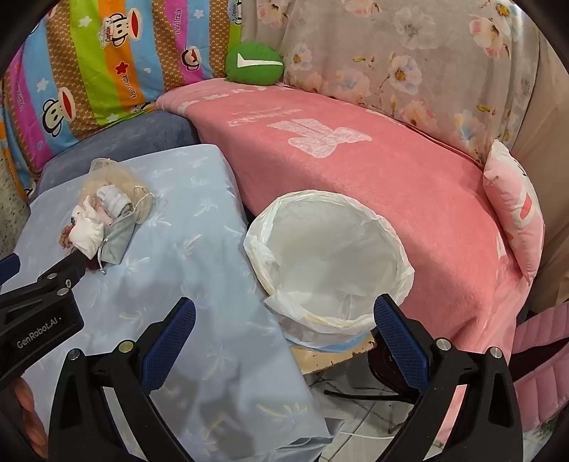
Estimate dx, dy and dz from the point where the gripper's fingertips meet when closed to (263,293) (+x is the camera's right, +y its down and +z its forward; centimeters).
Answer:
(-3.0, 3.3, 14.5)

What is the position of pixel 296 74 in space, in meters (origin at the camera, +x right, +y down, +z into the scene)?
(0.058, -0.918, 0.981)

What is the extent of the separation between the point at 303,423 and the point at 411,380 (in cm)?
18.1

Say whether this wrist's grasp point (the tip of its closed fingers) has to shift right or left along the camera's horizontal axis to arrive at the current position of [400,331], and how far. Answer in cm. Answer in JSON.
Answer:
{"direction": "right", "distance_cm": 4.6}

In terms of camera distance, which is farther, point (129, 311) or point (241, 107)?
point (241, 107)

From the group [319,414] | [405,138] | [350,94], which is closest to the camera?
[319,414]

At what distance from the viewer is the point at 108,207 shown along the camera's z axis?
269 mm

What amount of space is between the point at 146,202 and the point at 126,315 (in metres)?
0.201

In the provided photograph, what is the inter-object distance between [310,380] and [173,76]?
1.609 meters

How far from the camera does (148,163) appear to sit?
0.466 metres

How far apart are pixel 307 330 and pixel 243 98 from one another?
0.880 meters

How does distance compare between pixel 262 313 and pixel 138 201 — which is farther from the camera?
pixel 138 201

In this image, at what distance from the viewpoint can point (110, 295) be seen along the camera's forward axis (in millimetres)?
236

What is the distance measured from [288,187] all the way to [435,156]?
1.726 feet

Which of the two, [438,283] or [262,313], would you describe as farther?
[438,283]

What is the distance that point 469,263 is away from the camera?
297 mm

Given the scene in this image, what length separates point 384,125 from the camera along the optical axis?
70.0 cm

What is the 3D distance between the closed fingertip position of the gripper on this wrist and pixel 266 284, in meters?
0.138

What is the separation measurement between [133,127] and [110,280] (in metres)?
0.814

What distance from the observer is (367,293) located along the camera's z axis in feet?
1.334

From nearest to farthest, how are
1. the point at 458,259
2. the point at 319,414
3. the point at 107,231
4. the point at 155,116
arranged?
the point at 319,414
the point at 107,231
the point at 458,259
the point at 155,116

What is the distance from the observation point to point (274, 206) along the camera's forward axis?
0.350 metres

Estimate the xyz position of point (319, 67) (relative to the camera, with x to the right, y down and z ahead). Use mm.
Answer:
(174, -884, 873)

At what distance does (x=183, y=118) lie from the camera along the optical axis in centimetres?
73.0

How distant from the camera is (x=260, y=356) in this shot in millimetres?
219

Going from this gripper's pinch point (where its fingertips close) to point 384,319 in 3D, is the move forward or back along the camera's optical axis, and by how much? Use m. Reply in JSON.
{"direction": "back", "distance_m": 0.038}

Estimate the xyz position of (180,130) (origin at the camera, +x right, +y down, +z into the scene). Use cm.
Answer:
(-41.6, -42.7, 71.7)
